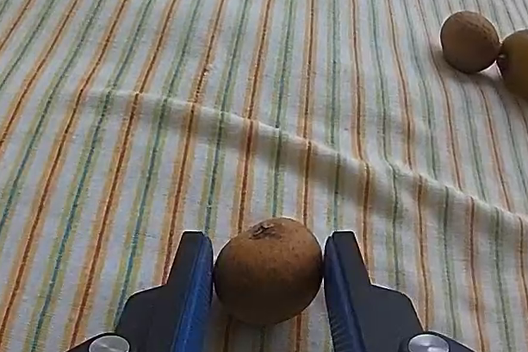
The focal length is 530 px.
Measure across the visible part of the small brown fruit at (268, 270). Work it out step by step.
True span ~ 2.4 cm
Opposite edges: (248, 226), (291, 318)
Span in the image = sqrt((291 - 248)**2 + (318 - 226)**2) = 102 px
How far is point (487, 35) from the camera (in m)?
0.210
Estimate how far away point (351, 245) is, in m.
0.113
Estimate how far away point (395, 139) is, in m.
0.181
